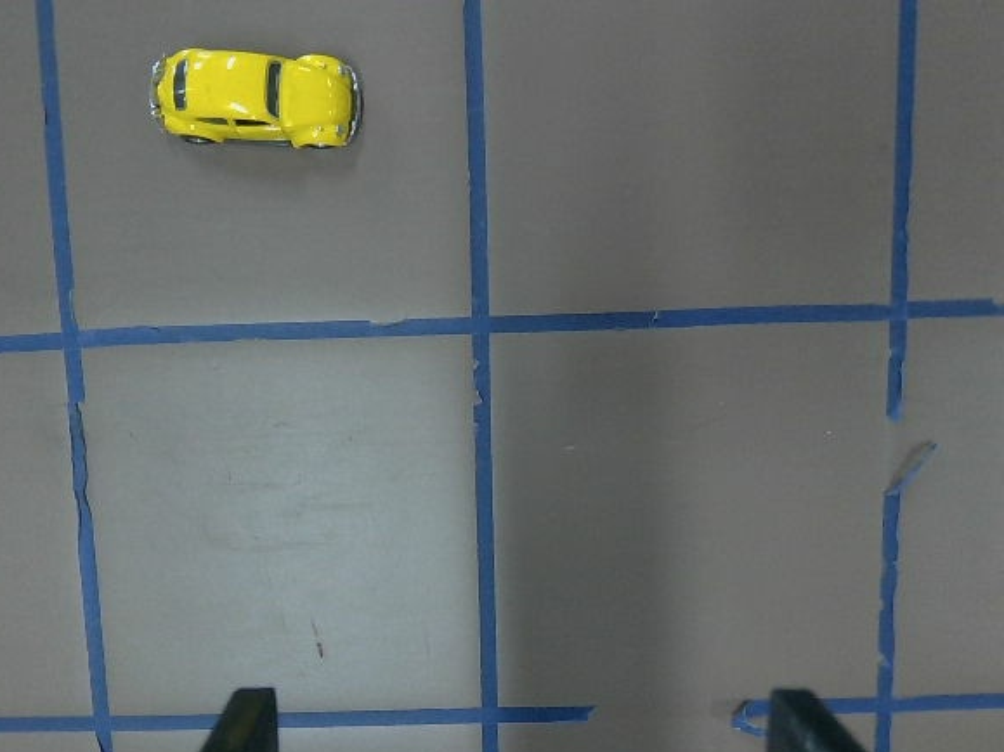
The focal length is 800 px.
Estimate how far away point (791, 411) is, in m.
0.473
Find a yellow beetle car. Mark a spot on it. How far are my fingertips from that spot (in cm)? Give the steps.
Where the fingertips would meet: pixel (515, 706), depth ≈ 16.0 cm
Yellow beetle car: pixel (212, 94), depth ≈ 42.7 cm
Forward = object depth − fingertip depth = 42.7 − 16.0 = 26.7 cm
Right of the fingertips ≈ -14.2 cm
Down from the fingertips ≈ -22.9 cm
Straight-line distance = √(forward² + right² + down²) = √(26.7² + (-14.2)² + (-22.9)²) = 37.9 cm
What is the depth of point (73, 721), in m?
0.502
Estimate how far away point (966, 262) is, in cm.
46.2
